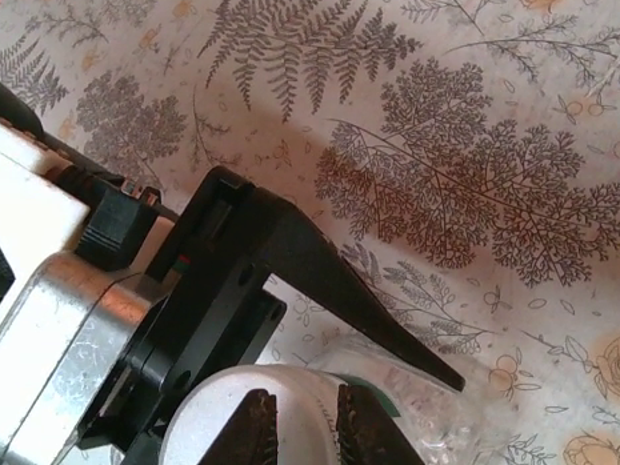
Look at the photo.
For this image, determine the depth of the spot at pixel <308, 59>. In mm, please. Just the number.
319
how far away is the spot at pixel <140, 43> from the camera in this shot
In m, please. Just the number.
0.389
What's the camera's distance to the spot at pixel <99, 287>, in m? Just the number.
0.126
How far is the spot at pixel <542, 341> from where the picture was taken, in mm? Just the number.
228
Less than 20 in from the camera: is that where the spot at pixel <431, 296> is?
Yes.
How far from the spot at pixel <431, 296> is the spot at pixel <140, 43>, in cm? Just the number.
28.9
